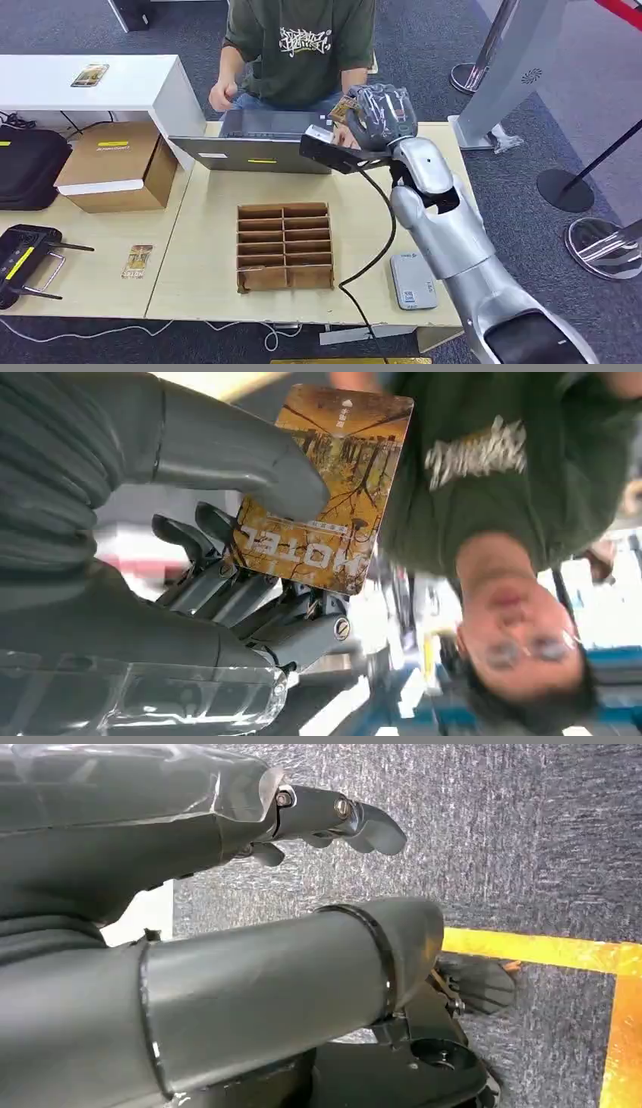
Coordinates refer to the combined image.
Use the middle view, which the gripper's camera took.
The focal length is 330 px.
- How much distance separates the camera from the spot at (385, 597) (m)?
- The depth is 2.028 m.
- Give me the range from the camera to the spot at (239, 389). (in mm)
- 538 mm from the camera.
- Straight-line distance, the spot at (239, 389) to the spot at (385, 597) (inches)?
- About 65.6 in, straight-line.
